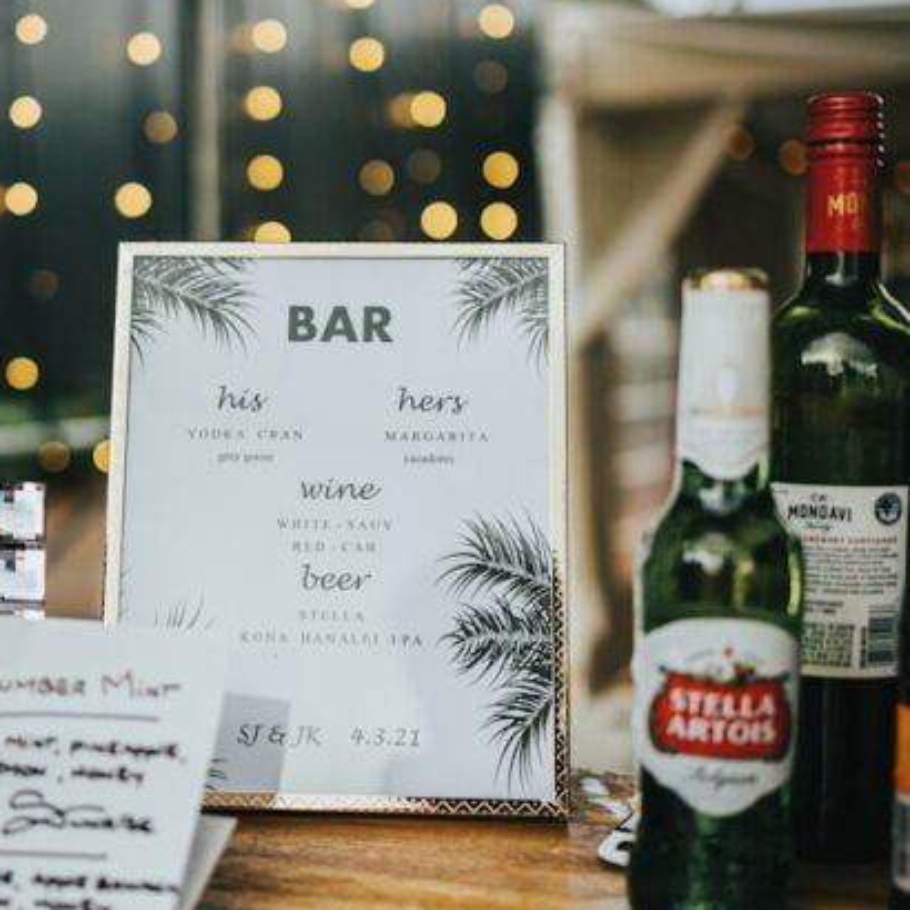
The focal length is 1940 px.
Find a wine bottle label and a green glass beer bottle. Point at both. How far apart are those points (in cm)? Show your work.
Wine bottle label: pixel (848, 573), depth ≈ 74.2 cm
Green glass beer bottle: pixel (715, 642), depth ≈ 65.9 cm
Offset across the image ≈ 7.0 cm
Depth offset = 74.2 - 65.9 = 8.3 cm
Total distance = sqrt(offset across the image^2 + depth offset^2) = sqrt(7.0^2 + 8.3^2) = 10.9 cm
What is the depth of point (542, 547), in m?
0.795
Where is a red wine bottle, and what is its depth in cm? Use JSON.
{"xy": [846, 484], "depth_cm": 74.9}
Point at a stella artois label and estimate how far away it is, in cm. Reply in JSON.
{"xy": [715, 711], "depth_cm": 65.9}
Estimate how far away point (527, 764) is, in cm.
78.5
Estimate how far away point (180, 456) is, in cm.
82.3
